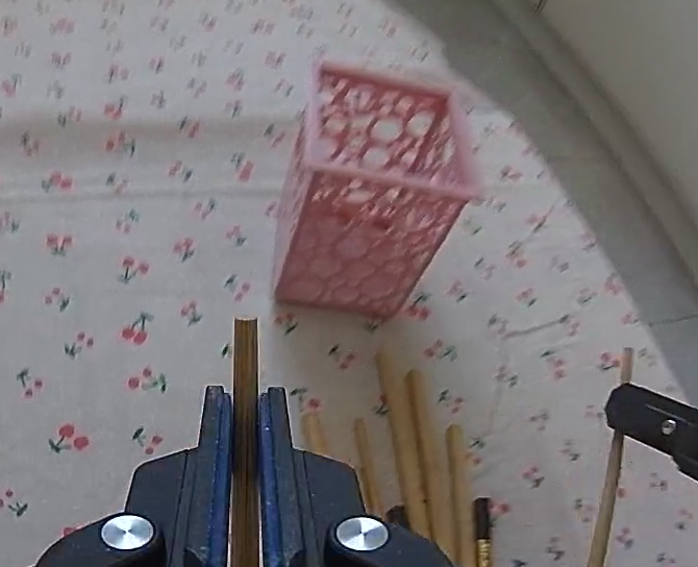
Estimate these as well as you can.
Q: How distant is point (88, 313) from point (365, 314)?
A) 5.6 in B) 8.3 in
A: A)
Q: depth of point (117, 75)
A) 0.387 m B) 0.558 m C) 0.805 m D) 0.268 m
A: A)
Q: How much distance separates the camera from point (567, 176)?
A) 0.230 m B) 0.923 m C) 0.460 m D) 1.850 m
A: B)
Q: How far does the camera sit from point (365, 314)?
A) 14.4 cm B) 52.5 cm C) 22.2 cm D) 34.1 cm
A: D)
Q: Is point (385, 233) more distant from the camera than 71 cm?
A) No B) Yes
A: A)
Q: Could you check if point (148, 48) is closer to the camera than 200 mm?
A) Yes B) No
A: B)
